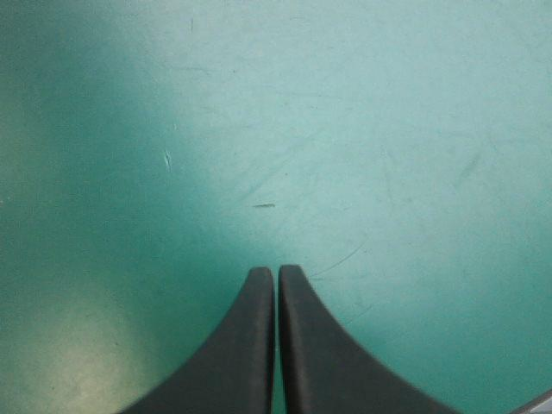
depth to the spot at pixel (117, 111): 210 millimetres
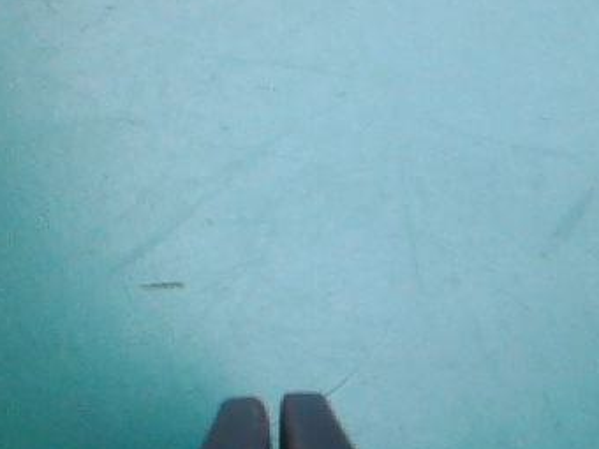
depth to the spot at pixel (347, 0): 223 millimetres
